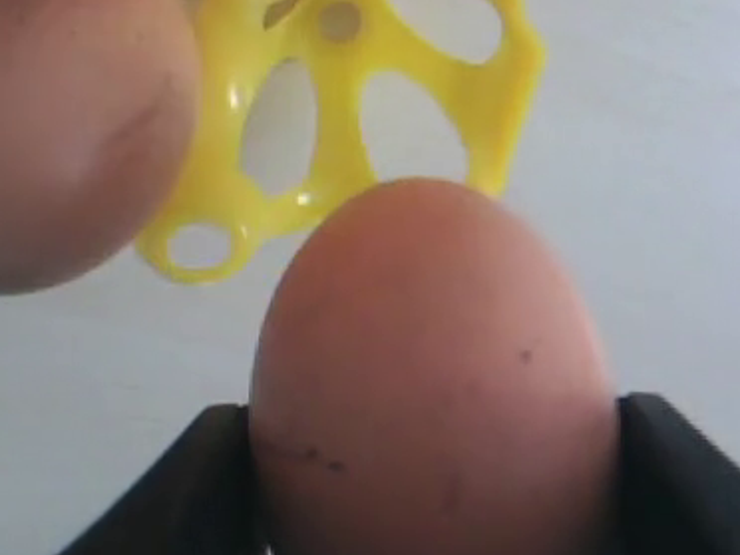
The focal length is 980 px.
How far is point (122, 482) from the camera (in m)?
0.223
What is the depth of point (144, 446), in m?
0.220
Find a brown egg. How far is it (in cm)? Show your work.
Position in the image: (432, 408)
Edge pixels: (253, 442), (615, 442)
Span in pixels = 615 - 253 = 362 px
True span ~ 3.9 cm
Distance = focal length * true span / span in pixels = 980 * 3.9 / 362 = 10.6 cm
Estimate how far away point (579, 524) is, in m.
0.101
